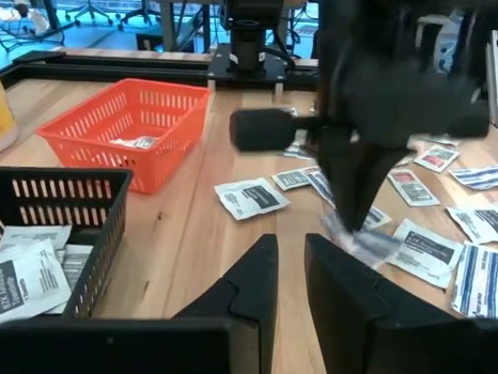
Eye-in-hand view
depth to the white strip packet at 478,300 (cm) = 24.4
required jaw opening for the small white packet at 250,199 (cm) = 5.4
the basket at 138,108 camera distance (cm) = 42.8
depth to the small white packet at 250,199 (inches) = 12.9
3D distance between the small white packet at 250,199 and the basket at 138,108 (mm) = 206
